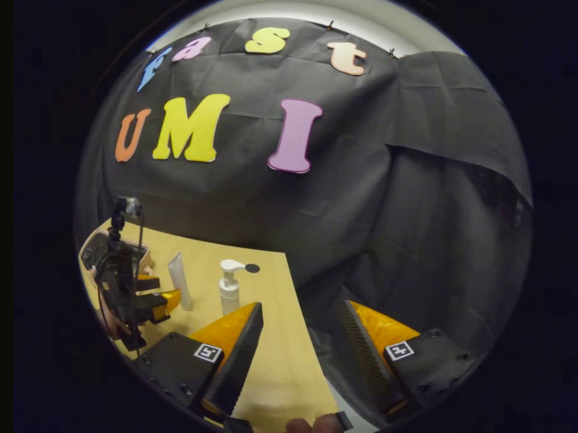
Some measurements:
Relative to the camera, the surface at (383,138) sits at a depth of 0.796 m.
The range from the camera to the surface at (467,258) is 0.442 m.
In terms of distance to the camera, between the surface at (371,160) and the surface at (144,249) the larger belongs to the surface at (371,160).
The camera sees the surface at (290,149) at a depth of 0.765 m.
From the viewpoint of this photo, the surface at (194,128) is 0.704 m away.
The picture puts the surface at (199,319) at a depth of 0.420 m.
